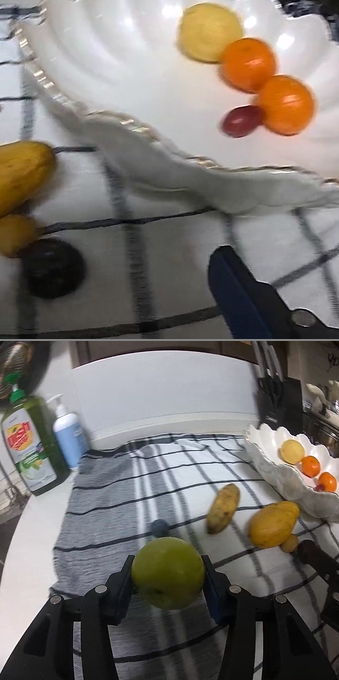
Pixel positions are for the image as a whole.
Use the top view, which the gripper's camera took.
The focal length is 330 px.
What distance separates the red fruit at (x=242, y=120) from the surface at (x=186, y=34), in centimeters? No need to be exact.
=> 11 cm
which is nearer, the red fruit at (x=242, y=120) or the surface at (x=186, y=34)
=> the red fruit at (x=242, y=120)
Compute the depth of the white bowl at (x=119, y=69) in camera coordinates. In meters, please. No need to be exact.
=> 0.27 m
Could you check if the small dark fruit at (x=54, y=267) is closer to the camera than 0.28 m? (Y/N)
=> Y
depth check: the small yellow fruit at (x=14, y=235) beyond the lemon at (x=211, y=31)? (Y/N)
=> N
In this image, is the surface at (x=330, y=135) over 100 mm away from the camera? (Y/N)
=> Y
